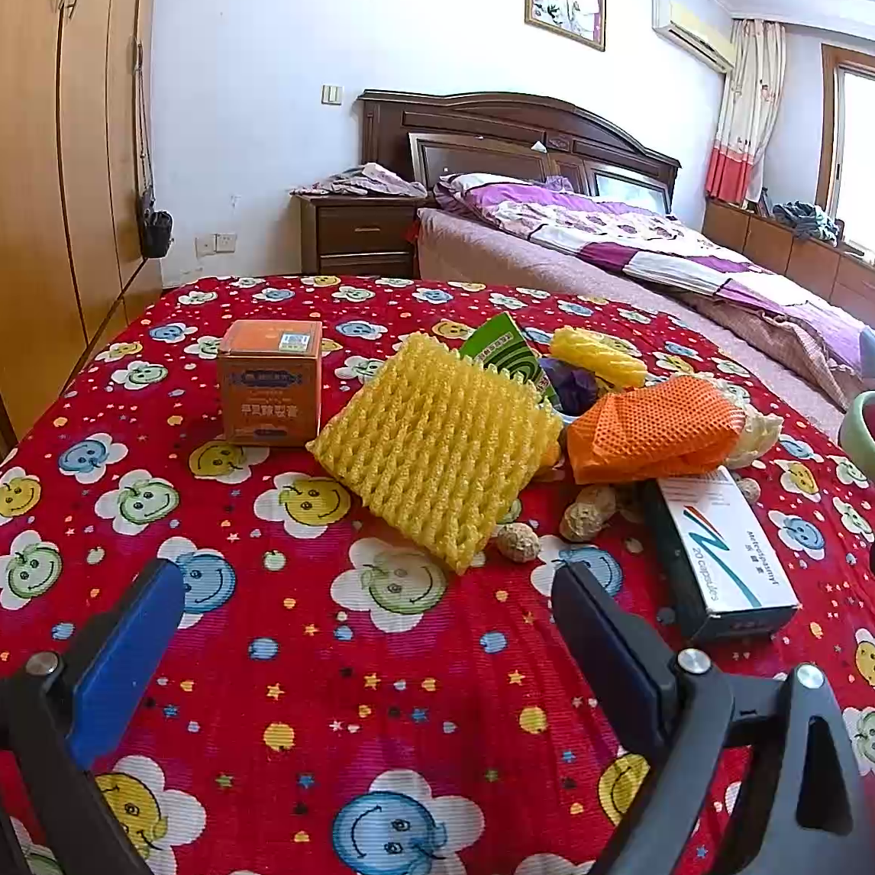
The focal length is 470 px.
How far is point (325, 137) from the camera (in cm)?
172.7
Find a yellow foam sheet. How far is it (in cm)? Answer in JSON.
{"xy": [437, 446], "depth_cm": 17.8}
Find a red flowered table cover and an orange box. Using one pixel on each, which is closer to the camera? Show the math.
Red flowered table cover: pixel (356, 724), depth ≈ 11.3 cm
Orange box: pixel (267, 360), depth ≈ 19.3 cm
Depths: 11.3 < 19.3
Closer: red flowered table cover
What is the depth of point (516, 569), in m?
0.161
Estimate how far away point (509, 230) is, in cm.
143.0
